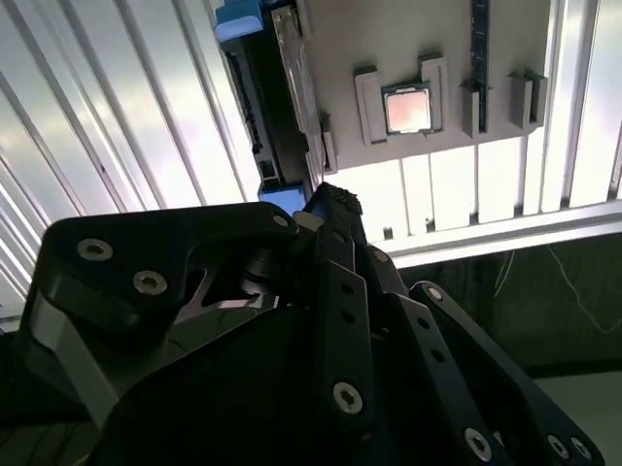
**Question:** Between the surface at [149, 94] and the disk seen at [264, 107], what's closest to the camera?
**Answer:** The disk seen at [264, 107], it seems.

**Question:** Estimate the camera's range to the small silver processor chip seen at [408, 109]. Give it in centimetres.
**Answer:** Depth: 28.8 cm.

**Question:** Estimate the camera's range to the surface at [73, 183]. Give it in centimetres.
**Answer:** Maybe 35.1 cm.

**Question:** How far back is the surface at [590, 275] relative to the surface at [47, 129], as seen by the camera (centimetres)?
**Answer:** Approximately 108.5 cm.

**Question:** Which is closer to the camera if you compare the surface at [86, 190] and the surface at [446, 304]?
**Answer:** The surface at [446, 304] is nearer the lens.

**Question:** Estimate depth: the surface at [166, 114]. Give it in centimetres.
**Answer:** Looks like 31.5 cm.

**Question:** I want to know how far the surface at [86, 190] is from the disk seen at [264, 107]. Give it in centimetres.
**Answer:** Around 27.6 cm, point to point.

